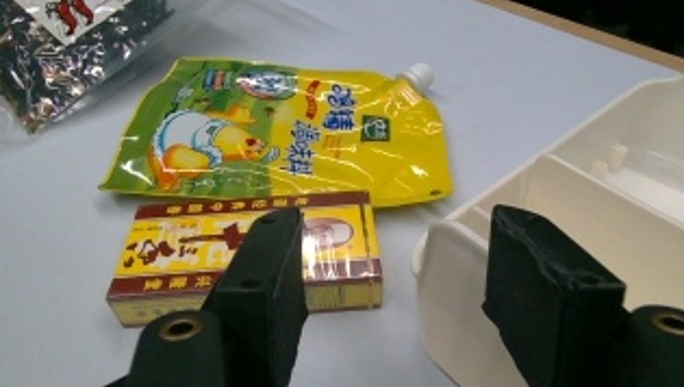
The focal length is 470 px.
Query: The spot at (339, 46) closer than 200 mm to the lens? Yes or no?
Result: no
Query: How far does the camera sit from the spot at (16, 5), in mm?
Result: 382 mm
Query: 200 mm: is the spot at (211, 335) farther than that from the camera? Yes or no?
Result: no
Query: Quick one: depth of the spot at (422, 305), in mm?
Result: 176 mm
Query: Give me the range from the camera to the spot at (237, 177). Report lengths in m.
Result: 0.277 m
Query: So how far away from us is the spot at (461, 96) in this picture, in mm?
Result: 361 mm
